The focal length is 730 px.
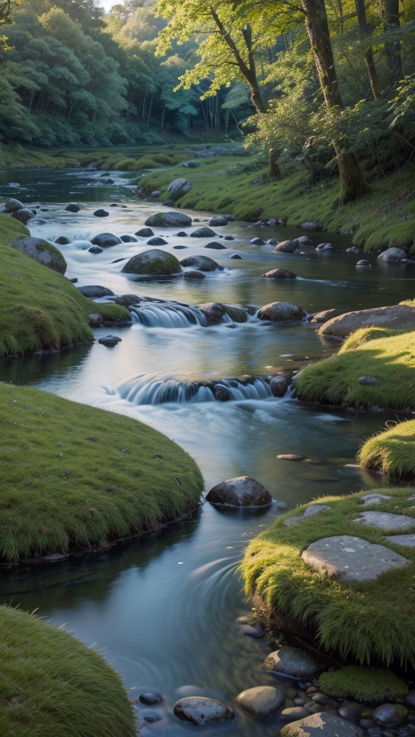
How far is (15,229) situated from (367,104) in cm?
1307

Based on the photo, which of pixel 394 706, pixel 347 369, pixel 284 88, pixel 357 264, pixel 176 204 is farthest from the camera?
pixel 176 204

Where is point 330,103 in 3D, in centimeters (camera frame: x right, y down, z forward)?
(456, -986, 2702)

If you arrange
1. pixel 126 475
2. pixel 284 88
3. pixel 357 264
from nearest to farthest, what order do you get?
pixel 126 475
pixel 357 264
pixel 284 88

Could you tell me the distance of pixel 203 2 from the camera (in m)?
31.7

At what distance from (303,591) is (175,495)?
2560 mm

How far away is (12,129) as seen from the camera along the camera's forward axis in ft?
226

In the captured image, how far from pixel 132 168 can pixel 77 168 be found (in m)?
5.60

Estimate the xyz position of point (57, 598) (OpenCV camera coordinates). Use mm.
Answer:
(-1189, 1822, 5754)

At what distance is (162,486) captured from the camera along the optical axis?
7.41 metres

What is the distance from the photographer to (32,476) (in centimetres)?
685

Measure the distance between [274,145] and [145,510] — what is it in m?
28.8

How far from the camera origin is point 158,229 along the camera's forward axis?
108 ft

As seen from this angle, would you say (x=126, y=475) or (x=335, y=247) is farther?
(x=335, y=247)

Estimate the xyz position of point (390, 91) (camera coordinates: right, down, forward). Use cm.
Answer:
(686, -1039, 2719)

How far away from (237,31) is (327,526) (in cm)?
3581

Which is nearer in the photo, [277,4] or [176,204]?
[277,4]

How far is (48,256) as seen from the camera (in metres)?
20.2

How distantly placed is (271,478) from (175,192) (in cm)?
3946

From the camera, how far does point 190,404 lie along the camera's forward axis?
38.2 feet

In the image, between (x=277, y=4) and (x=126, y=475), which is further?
(x=277, y=4)

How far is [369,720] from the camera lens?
420 cm

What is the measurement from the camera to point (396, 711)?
426cm
